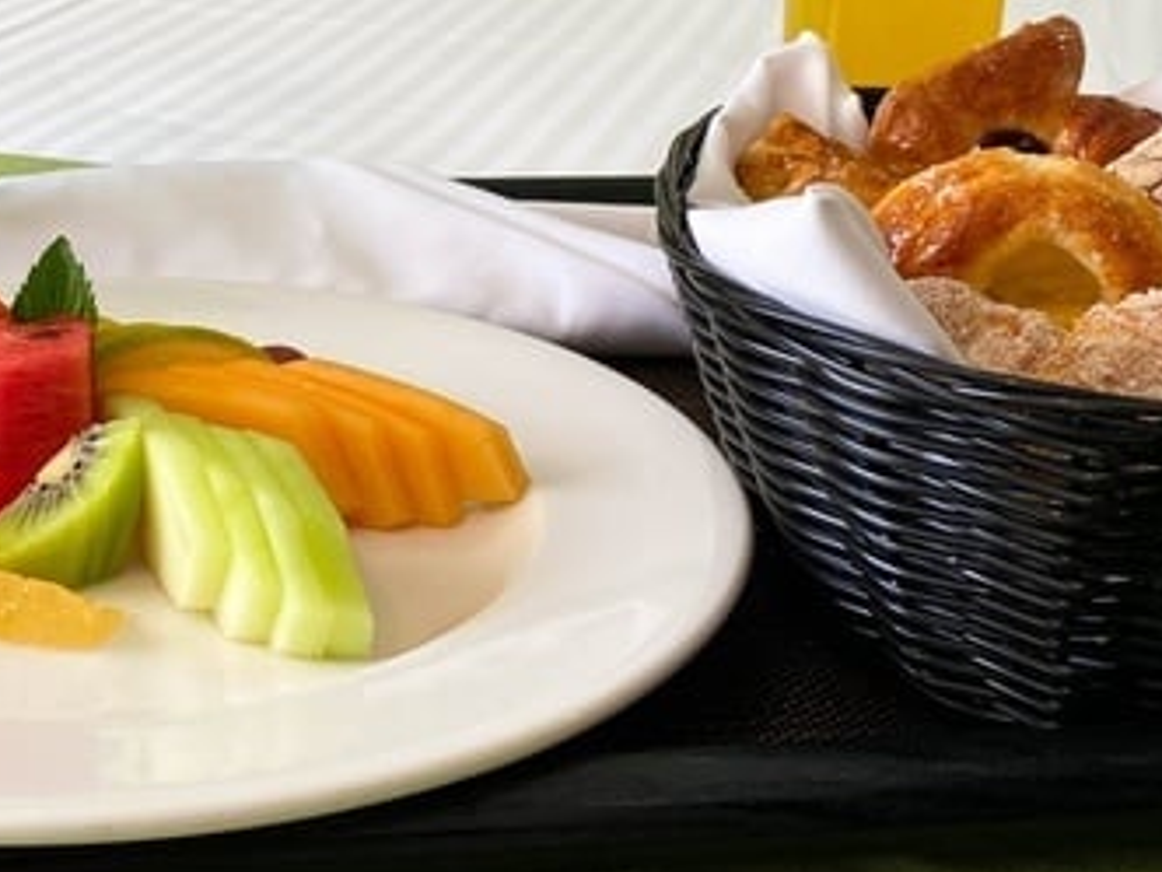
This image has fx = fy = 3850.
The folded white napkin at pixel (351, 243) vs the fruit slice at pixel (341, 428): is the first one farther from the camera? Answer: yes
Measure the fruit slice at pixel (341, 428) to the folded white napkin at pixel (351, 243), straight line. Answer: 174 millimetres
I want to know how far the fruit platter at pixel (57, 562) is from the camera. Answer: 783 millimetres
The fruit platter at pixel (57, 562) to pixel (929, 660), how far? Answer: 176 millimetres
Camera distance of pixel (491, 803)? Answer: 726 millimetres
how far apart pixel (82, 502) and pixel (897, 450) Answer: 166 millimetres
